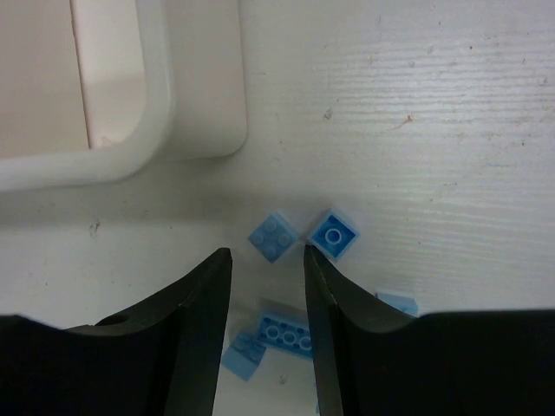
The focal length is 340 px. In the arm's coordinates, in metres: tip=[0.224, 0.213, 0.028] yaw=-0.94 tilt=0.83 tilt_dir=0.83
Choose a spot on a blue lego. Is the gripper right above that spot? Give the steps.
Blue lego: pixel (274, 236)
Where the gripper would land: (270, 252)
Error right in the image ≈ 0.002 m
Error up in the image ≈ 0.007 m
Image right, in the arm's axes = (cos(yaw), sin(yaw)) = (cos(-0.94), sin(-0.94)) = (0.590, -0.808)
Image up, in the arm's axes = (-sin(yaw), cos(yaw)) = (0.808, 0.590)
Move = error right * image right + error up * image up = 0.002 * (0.590, -0.808) + 0.007 * (0.808, 0.590) = (0.007, 0.003) m
Goal = tip + move = (0.224, 0.213) + (0.007, 0.003) = (0.231, 0.216) m
Length of the move = sqrt(0.007^2 + 0.003^2) = 0.008 m
Lined up (within 0.02 m)? 0.008 < 0.02, so yes
